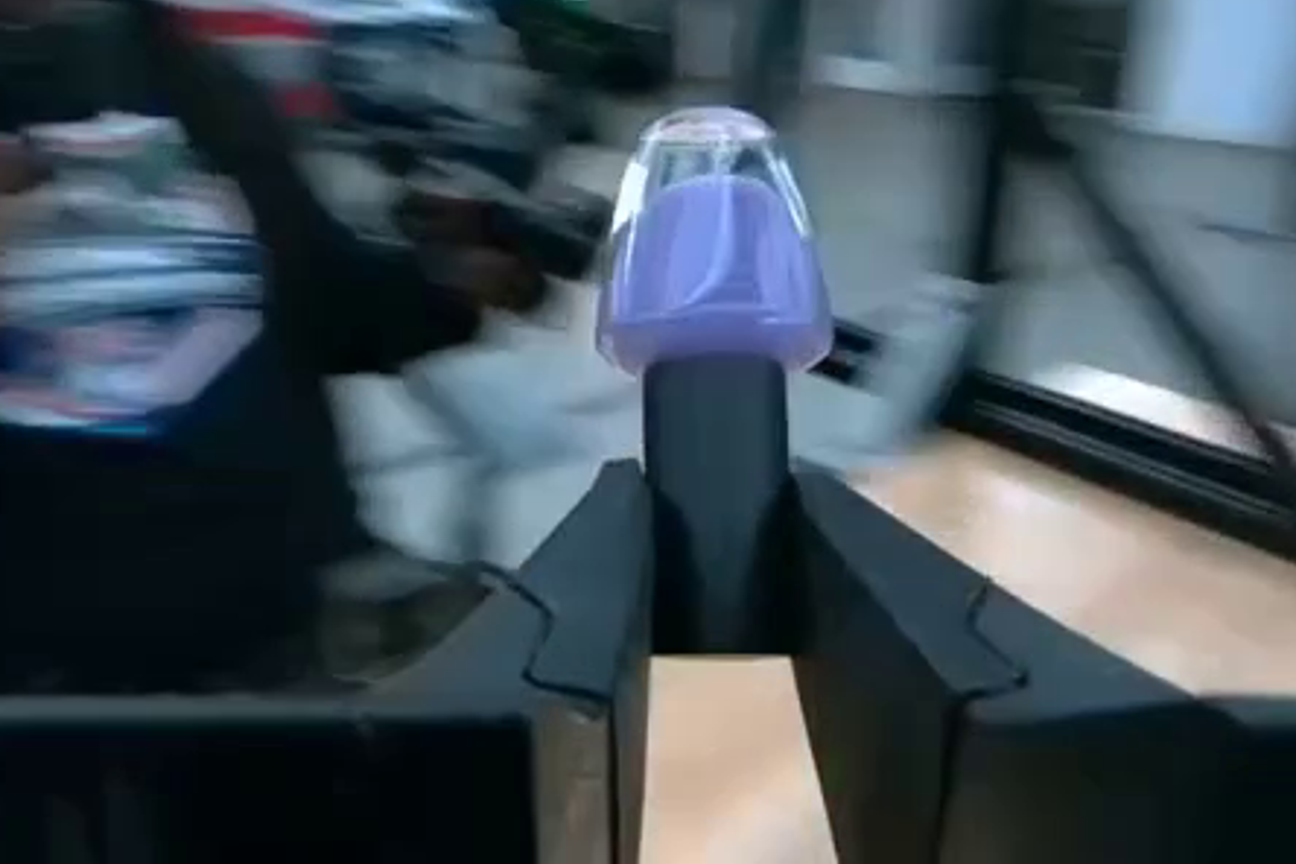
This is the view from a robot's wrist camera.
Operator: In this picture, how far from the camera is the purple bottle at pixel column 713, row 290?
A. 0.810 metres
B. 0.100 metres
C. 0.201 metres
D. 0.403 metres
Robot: B.
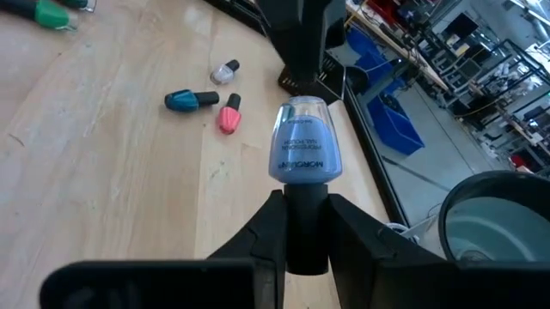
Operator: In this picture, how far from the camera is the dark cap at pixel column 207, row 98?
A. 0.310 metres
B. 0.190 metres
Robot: A.
